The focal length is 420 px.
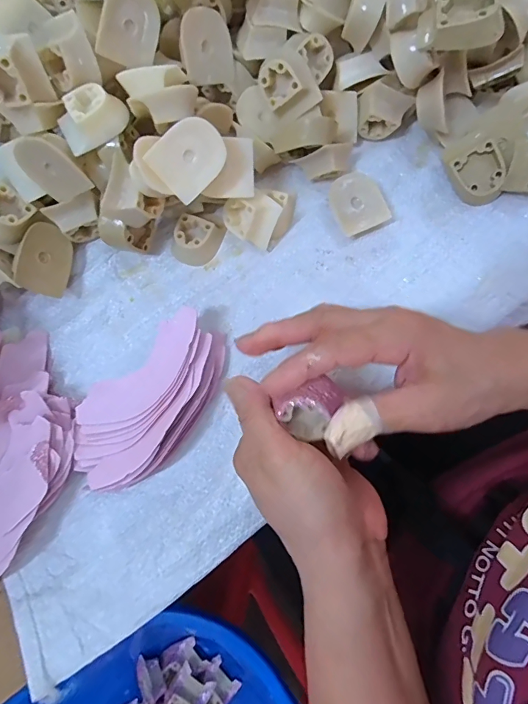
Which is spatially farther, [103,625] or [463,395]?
[103,625]

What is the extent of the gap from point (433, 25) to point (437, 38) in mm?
12

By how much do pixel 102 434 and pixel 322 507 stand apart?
180 millimetres

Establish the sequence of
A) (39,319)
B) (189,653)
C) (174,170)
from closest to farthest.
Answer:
(174,170) → (39,319) → (189,653)

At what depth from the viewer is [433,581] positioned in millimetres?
312

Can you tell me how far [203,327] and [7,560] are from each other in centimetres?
21.3

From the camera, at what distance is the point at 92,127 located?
28.3 cm

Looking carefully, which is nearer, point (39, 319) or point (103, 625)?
point (103, 625)

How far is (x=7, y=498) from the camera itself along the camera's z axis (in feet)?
1.000

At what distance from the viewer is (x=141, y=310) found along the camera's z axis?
1.163 ft

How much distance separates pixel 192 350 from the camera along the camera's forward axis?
308 mm

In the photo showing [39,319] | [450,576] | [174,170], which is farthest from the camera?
[39,319]

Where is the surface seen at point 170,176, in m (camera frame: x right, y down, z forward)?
(-0.064, -0.122, 0.282)

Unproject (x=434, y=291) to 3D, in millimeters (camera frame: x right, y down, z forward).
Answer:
(141, -51, 343)

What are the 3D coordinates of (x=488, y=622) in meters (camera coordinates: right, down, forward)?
(0.108, 0.129, 0.207)

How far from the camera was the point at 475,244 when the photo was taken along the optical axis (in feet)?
1.136

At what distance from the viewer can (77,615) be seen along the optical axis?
307 millimetres

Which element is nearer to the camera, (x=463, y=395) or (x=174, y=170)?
(x=463, y=395)

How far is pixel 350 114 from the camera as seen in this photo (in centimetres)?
34.4

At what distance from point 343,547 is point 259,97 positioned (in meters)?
0.336

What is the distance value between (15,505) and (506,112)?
48.5 cm

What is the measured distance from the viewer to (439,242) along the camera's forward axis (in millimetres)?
349

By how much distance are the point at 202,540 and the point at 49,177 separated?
293 mm
